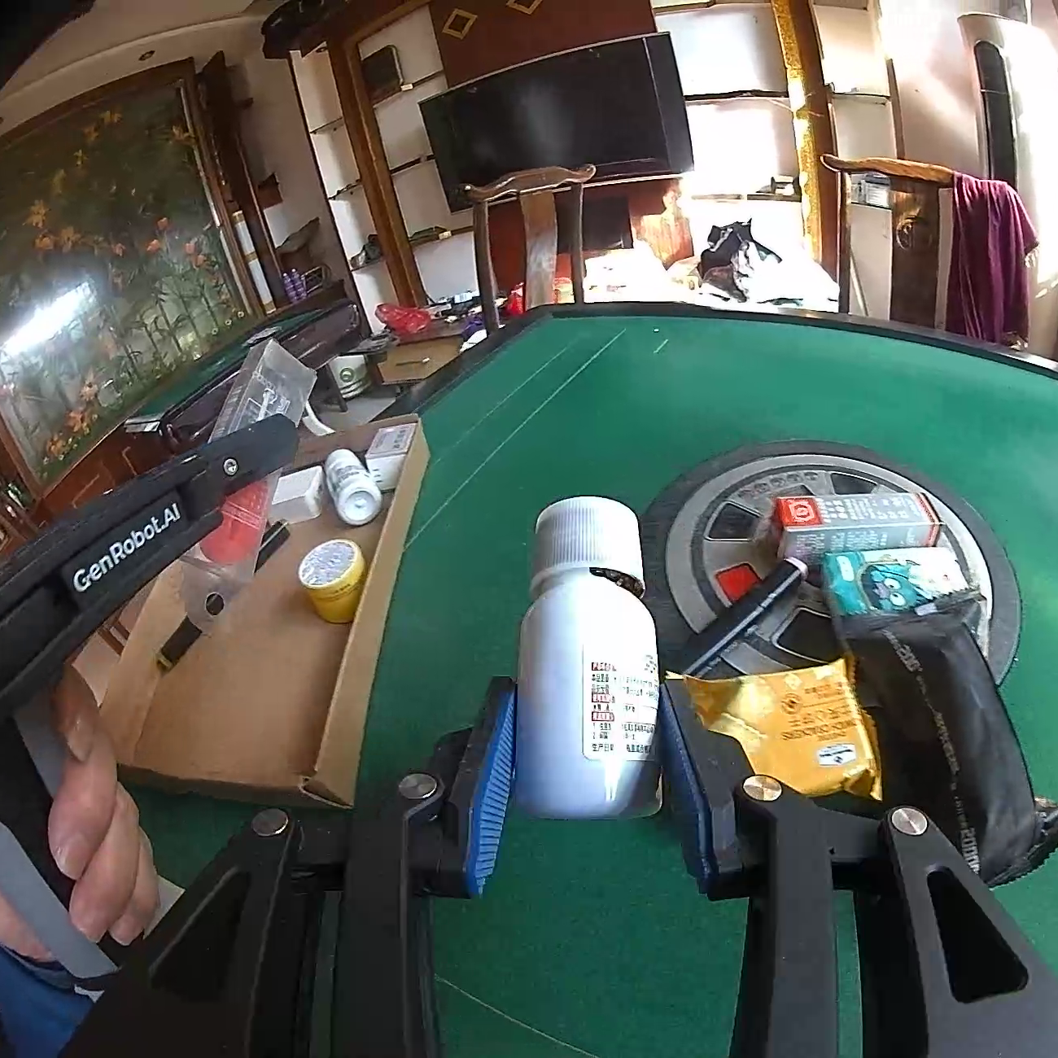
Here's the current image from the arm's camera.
If you cut the photo vertically between the round control dial and the white bottle at (588, 652), would the white bottle at (588, 652) be on the left-hand piece? yes
Turned upside down by a half turn, would the image show the round control dial in its left half? yes
With depth measured from the camera, does `depth(the round control dial) > depth(the white bottle at (588, 652))` hold? yes
A robot must reject the incorrect claim about distance to the camera. Which does it reject: the white bottle at (588, 652) is nearer or the round control dial is nearer? the round control dial is nearer
